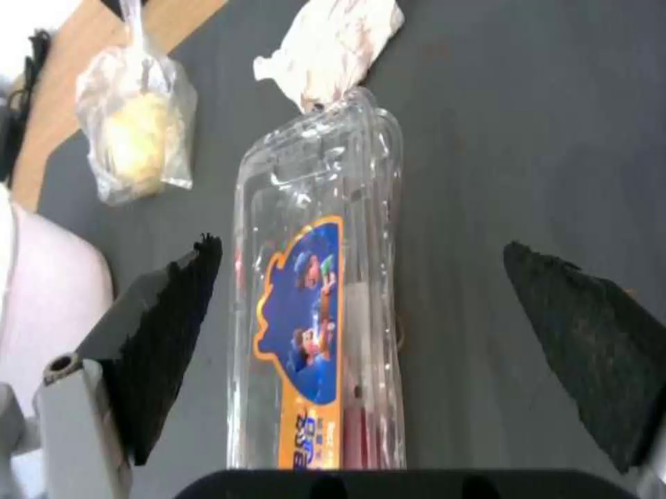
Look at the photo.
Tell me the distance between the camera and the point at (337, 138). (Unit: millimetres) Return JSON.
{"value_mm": 205}
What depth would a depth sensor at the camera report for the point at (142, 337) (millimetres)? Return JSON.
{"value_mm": 78}
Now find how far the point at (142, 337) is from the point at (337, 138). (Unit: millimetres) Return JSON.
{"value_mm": 150}
